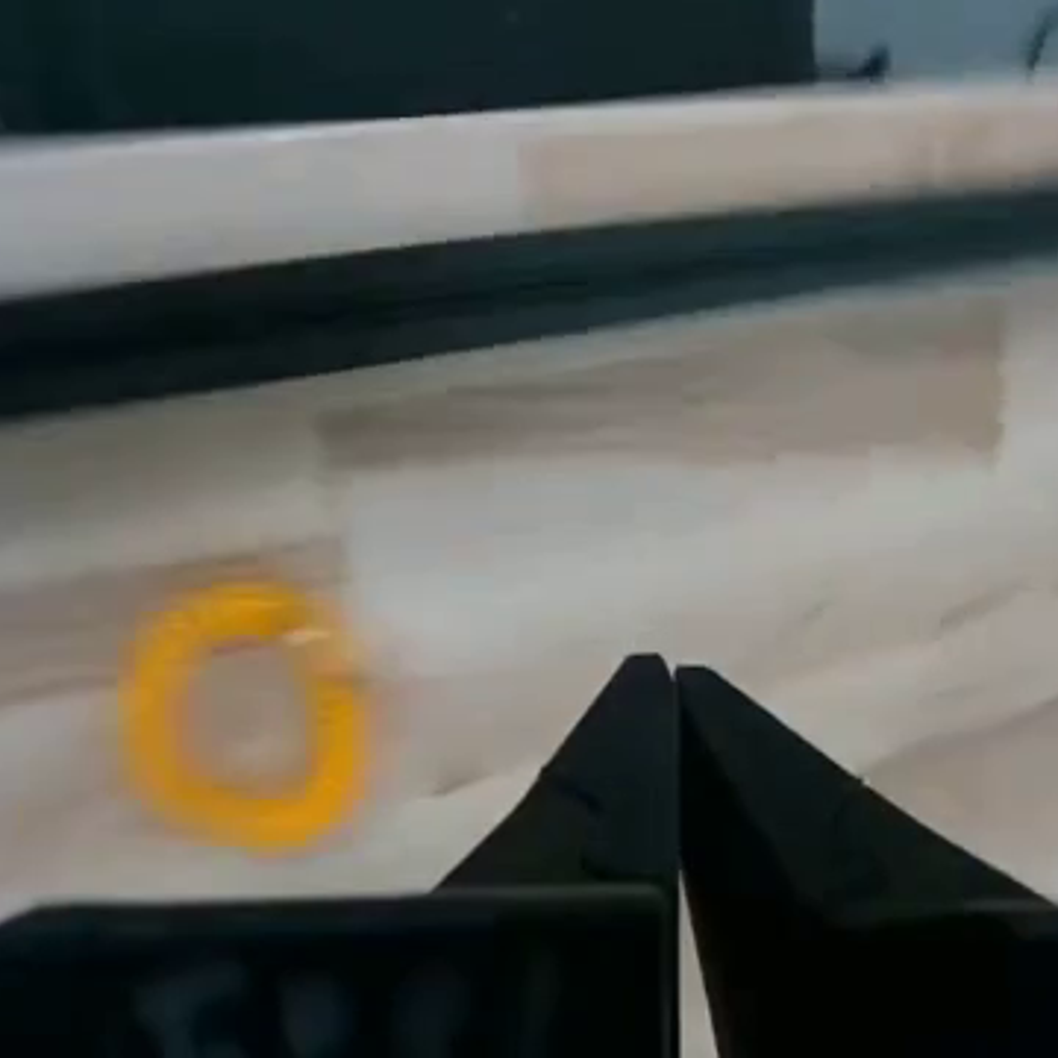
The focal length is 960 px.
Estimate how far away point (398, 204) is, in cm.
22.4
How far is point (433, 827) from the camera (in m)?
0.253
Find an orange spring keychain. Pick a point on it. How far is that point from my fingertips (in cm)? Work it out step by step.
Where the fingertips would meet: at (684, 703), depth ≈ 11.0 cm
Orange spring keychain: at (230, 612), depth ≈ 22.4 cm
Ahead = object depth − fingertip depth = 22.4 − 11.0 = 11.4 cm
Right of the fingertips ≈ -9.6 cm
Down from the fingertips ≈ -0.1 cm
Total distance = √(ahead² + right² + down²) = √(11.4² + (-9.6)² + (-0.1)²) = 14.9 cm
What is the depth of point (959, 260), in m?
0.297
